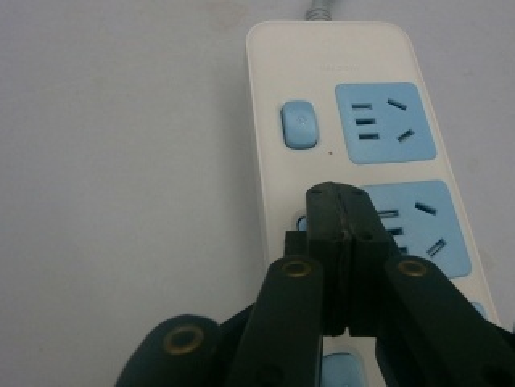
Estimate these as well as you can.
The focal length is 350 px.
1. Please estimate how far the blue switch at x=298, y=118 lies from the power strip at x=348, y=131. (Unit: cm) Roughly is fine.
approx. 2 cm
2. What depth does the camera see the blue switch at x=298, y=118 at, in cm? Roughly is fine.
approx. 12 cm
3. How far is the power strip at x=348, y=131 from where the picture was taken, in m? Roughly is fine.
approx. 0.13 m
